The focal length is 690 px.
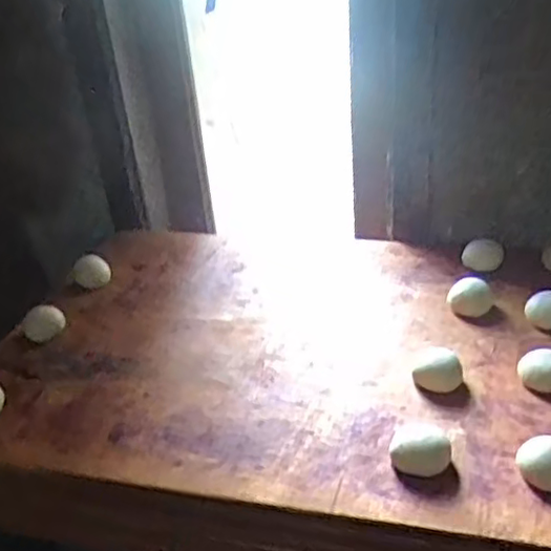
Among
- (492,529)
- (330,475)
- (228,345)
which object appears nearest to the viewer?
(492,529)

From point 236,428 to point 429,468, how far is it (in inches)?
6.73

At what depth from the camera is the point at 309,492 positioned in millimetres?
529

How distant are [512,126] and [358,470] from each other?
1.547 feet

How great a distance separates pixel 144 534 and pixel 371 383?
0.242 m

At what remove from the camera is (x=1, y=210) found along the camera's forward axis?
1.133m

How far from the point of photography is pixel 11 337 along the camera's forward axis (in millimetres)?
751

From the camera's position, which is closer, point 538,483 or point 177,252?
point 538,483

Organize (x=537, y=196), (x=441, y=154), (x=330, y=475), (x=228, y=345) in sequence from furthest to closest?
(x=537, y=196) → (x=441, y=154) → (x=228, y=345) → (x=330, y=475)

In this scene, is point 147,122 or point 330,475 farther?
point 147,122

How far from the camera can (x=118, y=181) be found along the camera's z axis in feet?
3.260

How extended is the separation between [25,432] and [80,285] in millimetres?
249

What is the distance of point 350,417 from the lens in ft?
1.961

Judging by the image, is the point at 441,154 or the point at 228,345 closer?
the point at 228,345

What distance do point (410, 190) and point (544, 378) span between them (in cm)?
38.7

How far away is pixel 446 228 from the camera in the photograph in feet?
3.263

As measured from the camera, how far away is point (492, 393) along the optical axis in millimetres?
613

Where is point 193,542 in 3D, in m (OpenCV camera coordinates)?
(-0.069, 0.225, 0.572)

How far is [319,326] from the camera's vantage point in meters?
0.727

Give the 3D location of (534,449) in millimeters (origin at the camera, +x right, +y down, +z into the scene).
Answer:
(199, 134, 522)

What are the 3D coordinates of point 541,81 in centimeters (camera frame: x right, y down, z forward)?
(27.9, -20.3, 73.2)

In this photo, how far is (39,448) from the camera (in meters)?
0.604

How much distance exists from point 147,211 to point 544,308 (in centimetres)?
57.1
